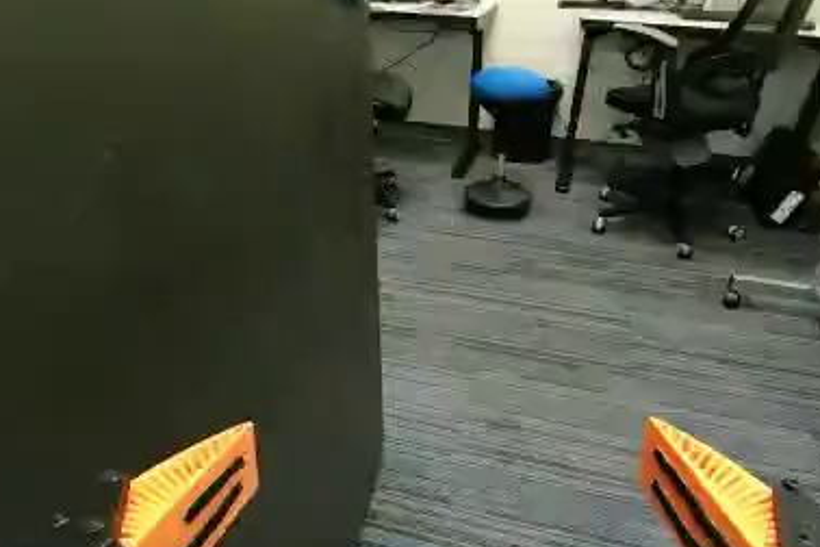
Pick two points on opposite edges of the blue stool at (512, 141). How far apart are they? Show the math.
True size ≈ 62.0 cm
Opposite edges: (508, 218), (517, 69)
Size in pixels = √((517 - 508)² + (218 - 69)²) = 149 px
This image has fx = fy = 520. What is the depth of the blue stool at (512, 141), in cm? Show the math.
Distance = focal length · true size / size in pixels = 520 · 62.0 / 149 = 216.4 cm
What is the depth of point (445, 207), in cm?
248.7
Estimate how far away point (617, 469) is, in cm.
127.3
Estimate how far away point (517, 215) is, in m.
2.430
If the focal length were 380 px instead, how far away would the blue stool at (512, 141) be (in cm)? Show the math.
Distance = focal length · true size / size in pixels = 380 · 62.0 / 149 = 158.1 cm
